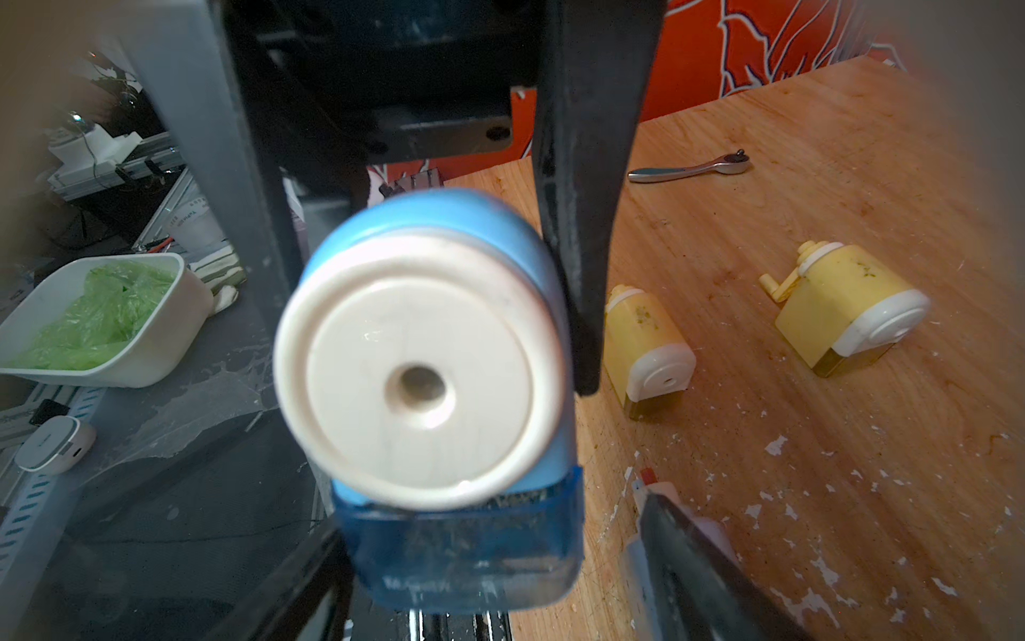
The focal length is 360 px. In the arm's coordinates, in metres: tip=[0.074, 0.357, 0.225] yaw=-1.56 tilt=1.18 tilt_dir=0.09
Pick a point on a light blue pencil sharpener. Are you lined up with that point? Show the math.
Light blue pencil sharpener: pixel (425, 370)
Going straight down, the gripper lands at: (503, 517)
Error right in the picture ~ -0.004 m
Error up in the picture ~ 0.009 m
Picture right, in the arm's axes = (cos(yaw), sin(yaw)) = (cos(-1.56), sin(-1.56)) = (0.011, -1.000)
Picture up, in the arm's axes = (-sin(yaw), cos(yaw)) = (1.000, 0.011)
Move = error right * picture right + error up * picture up = -0.004 * (0.011, -1.000) + 0.009 * (1.000, 0.011) = (0.009, 0.004) m
Target = tip + move = (0.074, 0.357) + (0.009, 0.004) = (0.083, 0.361) m
Distance to move = sqrt(0.009**2 + 0.004**2) = 0.010 m
Lined up (within 0.02 m)? 0.010 < 0.02, so yes
